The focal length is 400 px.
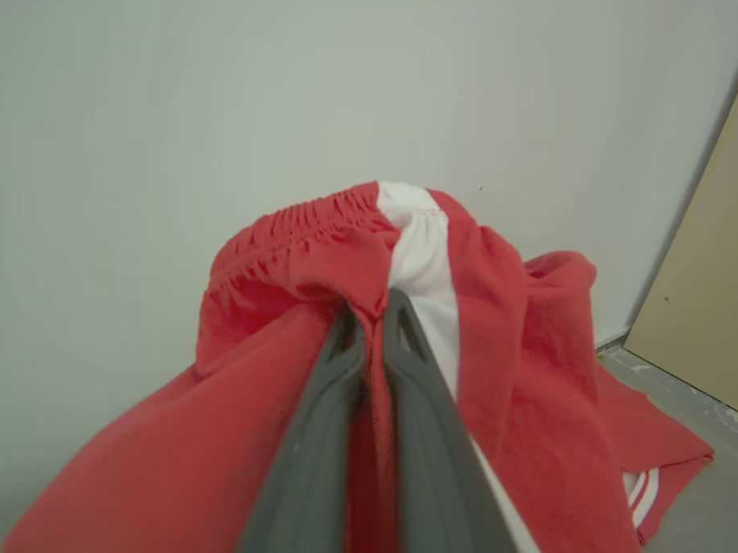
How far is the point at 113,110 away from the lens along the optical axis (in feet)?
1.056

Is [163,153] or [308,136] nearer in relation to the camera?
[163,153]

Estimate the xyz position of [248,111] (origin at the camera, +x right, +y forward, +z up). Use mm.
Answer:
(-114, 373, 157)

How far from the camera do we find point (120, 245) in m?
0.359

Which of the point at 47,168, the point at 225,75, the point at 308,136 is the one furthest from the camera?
the point at 308,136

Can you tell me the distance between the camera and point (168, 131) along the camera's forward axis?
351mm

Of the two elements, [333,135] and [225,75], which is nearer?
[225,75]

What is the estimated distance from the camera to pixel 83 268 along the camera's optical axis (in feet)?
1.138

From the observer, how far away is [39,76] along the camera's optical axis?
0.288 meters

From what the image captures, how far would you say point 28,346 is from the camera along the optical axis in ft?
1.112

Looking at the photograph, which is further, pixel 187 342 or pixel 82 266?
pixel 187 342

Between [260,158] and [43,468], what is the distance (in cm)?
39.3

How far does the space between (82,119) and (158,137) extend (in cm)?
5.7

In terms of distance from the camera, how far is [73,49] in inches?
11.58

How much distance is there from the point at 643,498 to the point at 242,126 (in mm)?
521

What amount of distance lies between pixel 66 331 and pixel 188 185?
17.9cm

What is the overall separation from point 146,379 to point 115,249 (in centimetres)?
14.9

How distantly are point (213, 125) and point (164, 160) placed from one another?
56mm

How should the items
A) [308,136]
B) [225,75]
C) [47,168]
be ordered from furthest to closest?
[308,136], [225,75], [47,168]

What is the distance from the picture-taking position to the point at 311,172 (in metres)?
0.432

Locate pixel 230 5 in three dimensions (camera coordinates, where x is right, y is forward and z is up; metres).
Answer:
(-0.115, 0.324, 0.227)

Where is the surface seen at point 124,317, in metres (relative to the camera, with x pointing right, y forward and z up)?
(-0.243, 0.381, -0.041)

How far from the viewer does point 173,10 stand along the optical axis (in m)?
0.313
